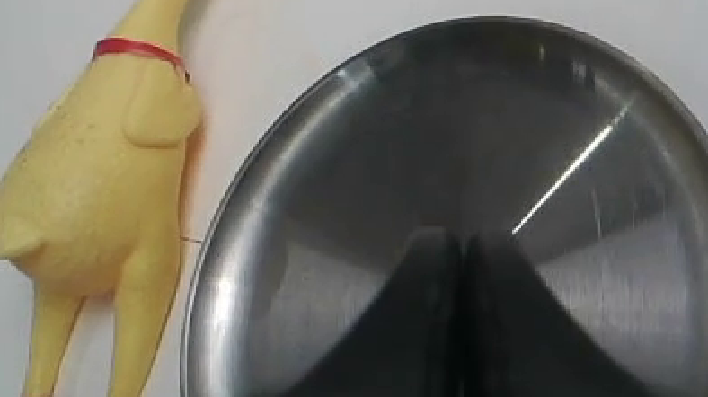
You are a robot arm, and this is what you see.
How far would the fingers have to move in a straight line to touch the plate at x=593, y=148 (millimetres)? Format: JSON -> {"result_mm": 274}
fingers to the chicken at x=110, y=164 how far
Give it in millimetres. Format: JSON -> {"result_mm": 358}
